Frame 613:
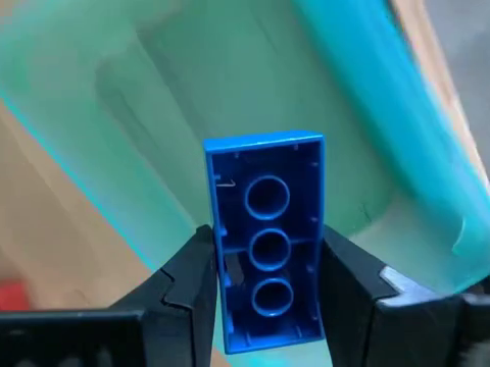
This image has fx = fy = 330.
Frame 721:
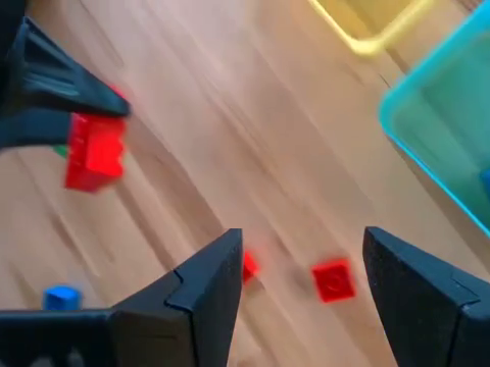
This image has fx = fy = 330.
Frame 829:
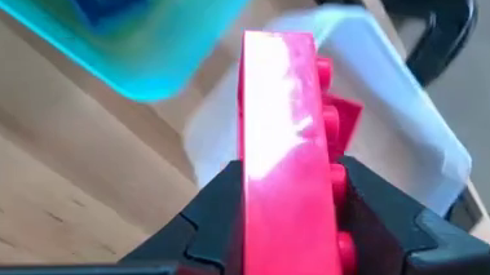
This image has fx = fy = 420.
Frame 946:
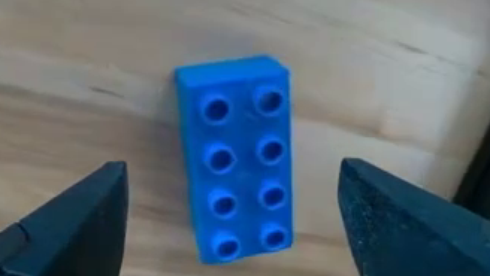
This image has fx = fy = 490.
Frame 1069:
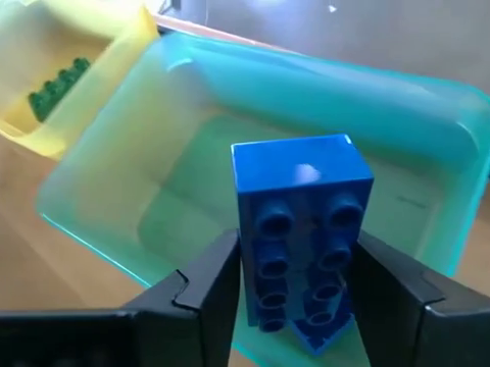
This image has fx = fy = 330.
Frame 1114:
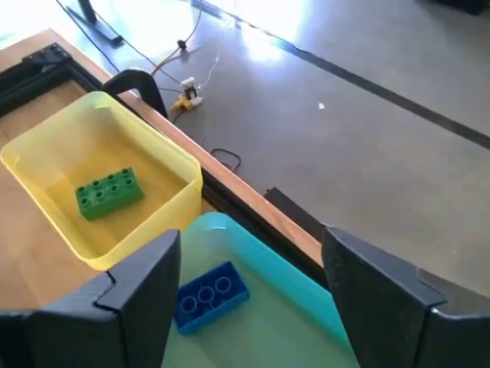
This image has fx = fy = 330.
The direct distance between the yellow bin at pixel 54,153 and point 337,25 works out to 2209 millimeters.
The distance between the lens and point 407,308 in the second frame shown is 74 millimeters.
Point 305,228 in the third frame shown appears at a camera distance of 86 millimeters.
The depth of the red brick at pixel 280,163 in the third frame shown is 93 millimeters.
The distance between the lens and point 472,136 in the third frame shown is 2002 millimeters.
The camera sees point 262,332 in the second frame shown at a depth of 337 millimeters.
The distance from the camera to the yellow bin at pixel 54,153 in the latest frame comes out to 367 millimeters.
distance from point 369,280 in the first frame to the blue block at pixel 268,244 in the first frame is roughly 35 millimeters
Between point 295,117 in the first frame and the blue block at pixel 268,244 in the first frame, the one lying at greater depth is point 295,117 in the first frame.
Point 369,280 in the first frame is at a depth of 70 millimeters.
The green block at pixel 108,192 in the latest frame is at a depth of 340 millimeters.
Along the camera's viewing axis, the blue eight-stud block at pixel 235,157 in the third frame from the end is 151 millimeters out.
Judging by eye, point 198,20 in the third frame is 201 millimeters from the camera.
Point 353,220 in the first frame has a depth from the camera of 205 millimeters.
